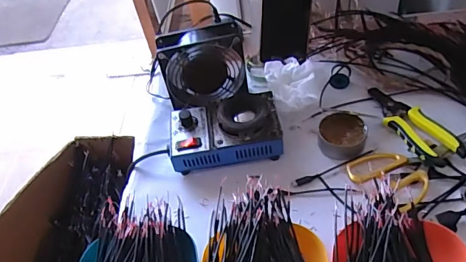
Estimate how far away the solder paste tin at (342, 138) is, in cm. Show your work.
Edges: (317, 135), (367, 135)
Actual size: about 6.7 cm
Apparent size = 367 - 317 = 50 px
Focal length: about 420 px
Depth = focal length * actual size / apparent size = 420 * 6.7 / 50 = 56.3 cm
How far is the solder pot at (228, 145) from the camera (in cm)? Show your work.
Edges: (169, 145), (281, 126)
Actual size: about 15.7 cm
Apparent size = sqrt((281 - 169)^2 + (145 - 126)^2) = 114 px
Depth = focal length * actual size / apparent size = 420 * 15.7 / 114 = 57.8 cm
